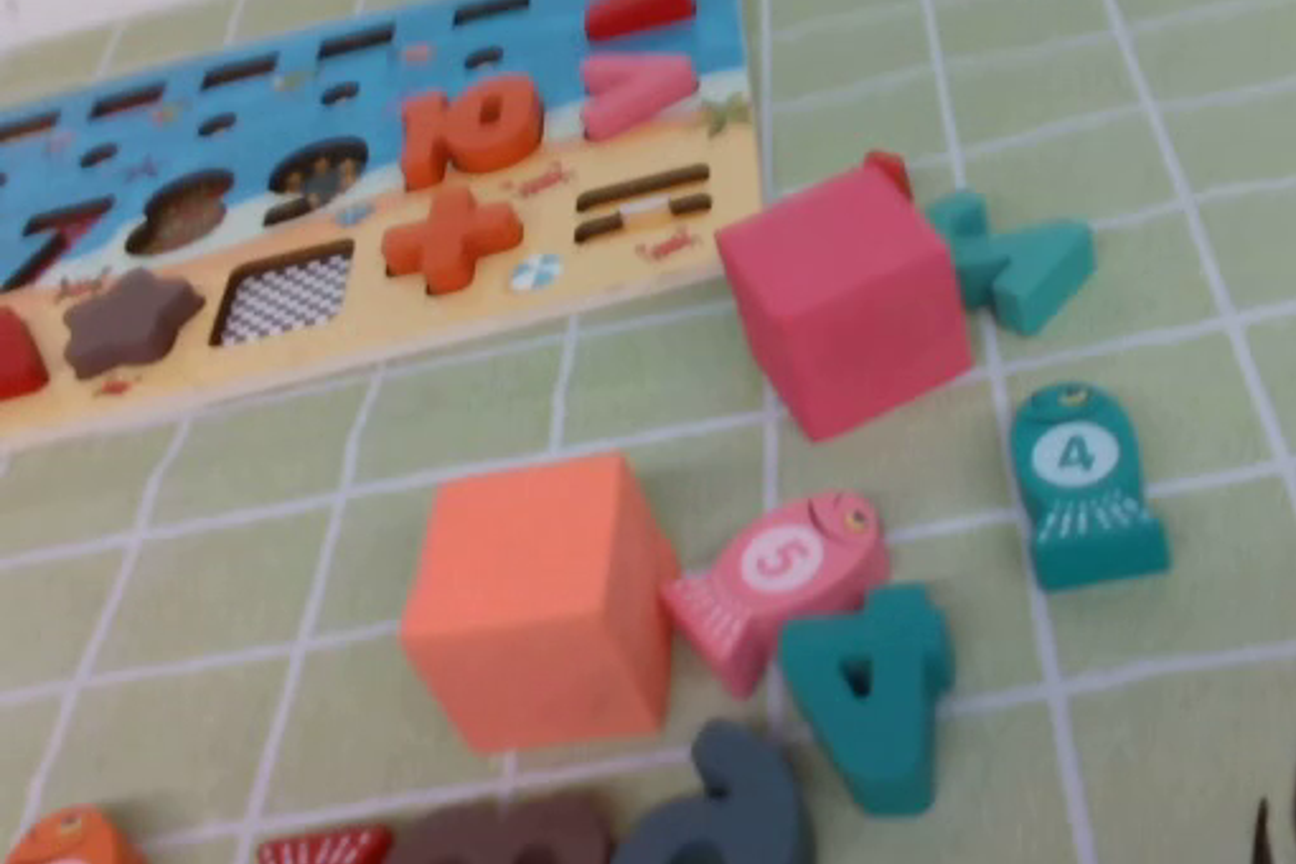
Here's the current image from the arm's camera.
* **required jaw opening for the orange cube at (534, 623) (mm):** 44
